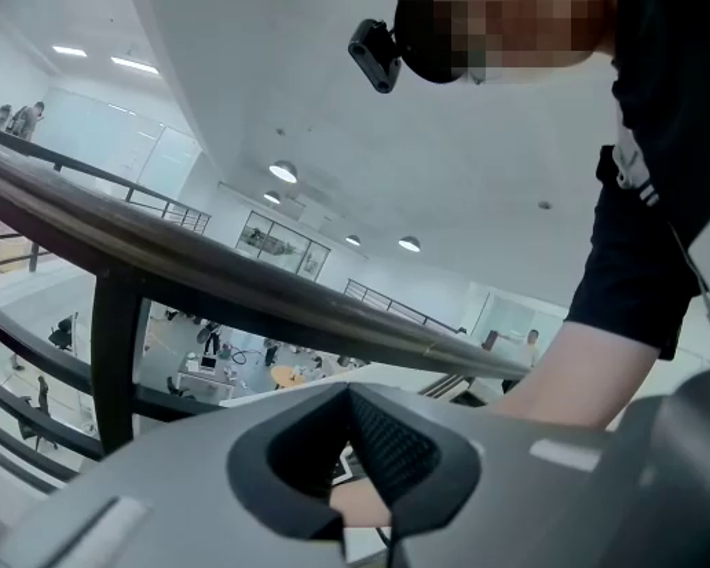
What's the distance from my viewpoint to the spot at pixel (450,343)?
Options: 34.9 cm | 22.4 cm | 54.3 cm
34.9 cm
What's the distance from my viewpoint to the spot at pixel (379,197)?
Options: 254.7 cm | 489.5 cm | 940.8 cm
489.5 cm
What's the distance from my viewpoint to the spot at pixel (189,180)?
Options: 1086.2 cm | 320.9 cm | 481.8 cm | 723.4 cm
320.9 cm
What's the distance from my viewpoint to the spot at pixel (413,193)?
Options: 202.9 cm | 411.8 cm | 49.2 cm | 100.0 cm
411.8 cm
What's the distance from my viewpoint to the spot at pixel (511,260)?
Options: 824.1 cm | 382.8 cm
382.8 cm
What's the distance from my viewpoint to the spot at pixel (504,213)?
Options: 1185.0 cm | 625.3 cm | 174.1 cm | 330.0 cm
330.0 cm
